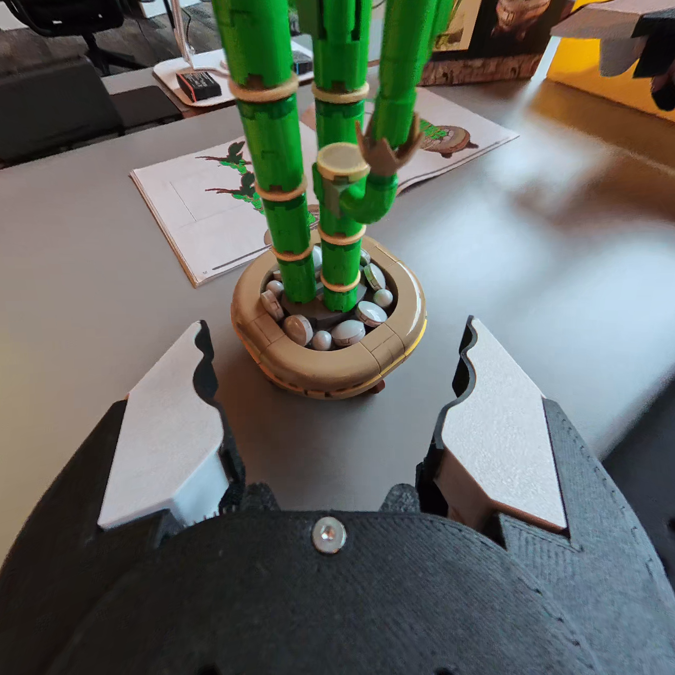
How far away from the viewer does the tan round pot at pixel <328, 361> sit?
12.5 centimetres
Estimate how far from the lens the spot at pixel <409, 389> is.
17.6 centimetres
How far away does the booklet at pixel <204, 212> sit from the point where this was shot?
25.5 centimetres
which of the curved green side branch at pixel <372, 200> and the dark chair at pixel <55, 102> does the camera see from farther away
the dark chair
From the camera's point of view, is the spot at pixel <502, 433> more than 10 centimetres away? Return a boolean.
false
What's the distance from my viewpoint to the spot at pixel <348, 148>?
8.5 centimetres
